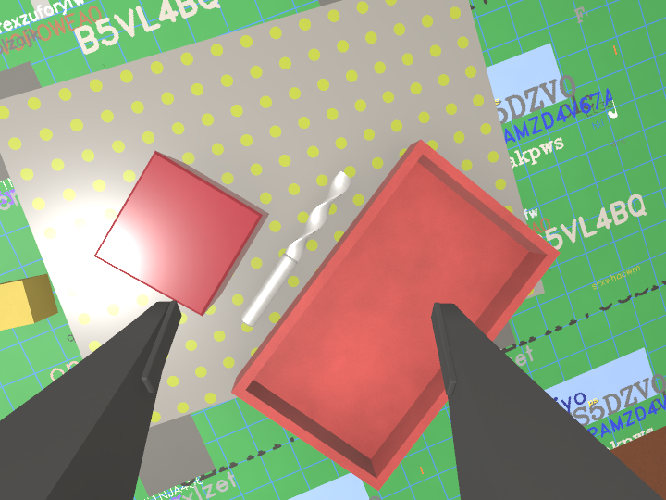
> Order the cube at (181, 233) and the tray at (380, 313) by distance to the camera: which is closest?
The cube
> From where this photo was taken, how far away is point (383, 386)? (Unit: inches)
11.3 in
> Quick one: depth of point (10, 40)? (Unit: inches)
9.9 in
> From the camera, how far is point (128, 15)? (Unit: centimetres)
25.5 cm
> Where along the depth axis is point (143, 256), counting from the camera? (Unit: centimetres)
21.0 cm
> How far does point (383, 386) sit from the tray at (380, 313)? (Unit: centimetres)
4.9 cm
